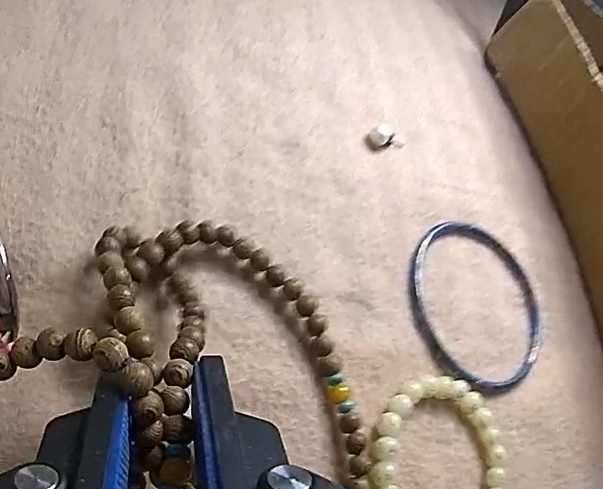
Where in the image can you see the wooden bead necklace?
(157, 427)

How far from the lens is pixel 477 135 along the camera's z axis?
274 mm

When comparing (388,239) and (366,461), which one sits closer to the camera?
(366,461)

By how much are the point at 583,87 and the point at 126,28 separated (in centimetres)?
21.9

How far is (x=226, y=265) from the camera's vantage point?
0.547 feet

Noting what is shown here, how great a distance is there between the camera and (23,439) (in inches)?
4.60

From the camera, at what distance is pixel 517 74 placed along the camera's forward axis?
300mm

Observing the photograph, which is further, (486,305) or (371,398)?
(486,305)

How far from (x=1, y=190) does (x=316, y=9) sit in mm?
178

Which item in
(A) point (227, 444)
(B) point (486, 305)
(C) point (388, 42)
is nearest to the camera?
(A) point (227, 444)

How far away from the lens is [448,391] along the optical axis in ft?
0.610

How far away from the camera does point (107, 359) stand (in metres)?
0.105

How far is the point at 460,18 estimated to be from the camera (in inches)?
13.28

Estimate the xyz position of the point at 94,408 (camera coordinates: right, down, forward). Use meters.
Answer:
(-0.036, 0.030, 0.093)

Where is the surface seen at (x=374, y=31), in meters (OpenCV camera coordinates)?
(0.041, -0.107, 0.272)

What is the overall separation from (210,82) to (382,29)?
0.402 feet

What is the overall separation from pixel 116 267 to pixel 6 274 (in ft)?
0.110

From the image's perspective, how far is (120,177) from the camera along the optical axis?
162mm
